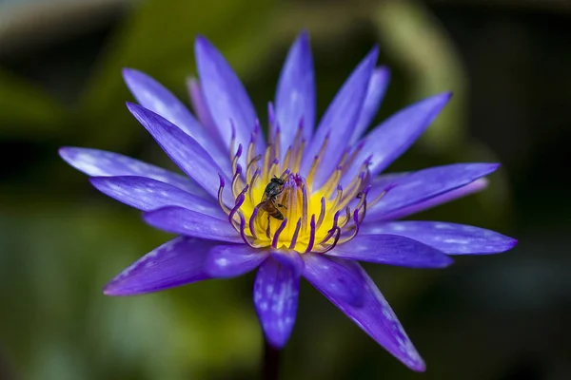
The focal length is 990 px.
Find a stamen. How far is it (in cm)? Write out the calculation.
Pixel: (304, 205)
Endpoints: (303, 178), (305, 231)
Size in pixels = √((305 - 303)² + (231 - 178)²) = 53 px
Real size ≈ 1.5 cm
Depth = focal length · real size / size in pixels = 990 · 1.5 / 53 = 28.0 cm
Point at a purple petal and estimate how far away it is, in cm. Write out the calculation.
Pixel: (446, 237)
Endpoints: (363, 227), (515, 244)
Size in pixels = √((515 - 363)² + (244 - 227)²) = 153 px
Real size ≈ 3.8 cm
Depth = focal length · real size / size in pixels = 990 · 3.8 / 153 = 24.6 cm
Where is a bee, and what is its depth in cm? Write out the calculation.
Pixel: (272, 199)
Endpoints: (268, 220), (274, 177)
Size in pixels = √((274 - 268)² + (220 - 177)²) = 43 px
Real size ≈ 1.2 cm
Depth = focal length · real size / size in pixels = 990 · 1.2 / 43 = 27.6 cm
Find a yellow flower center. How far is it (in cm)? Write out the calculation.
Pixel: (293, 200)
Endpoints: (221, 185), (364, 214)
Size in pixels = √((364 - 221)² + (214 - 185)²) = 146 px
Real size ≈ 4.0 cm
Depth = focal length · real size / size in pixels = 990 · 4.0 / 146 = 27.1 cm
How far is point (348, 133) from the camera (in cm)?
28.1
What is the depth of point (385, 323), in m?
0.239
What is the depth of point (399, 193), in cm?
26.7
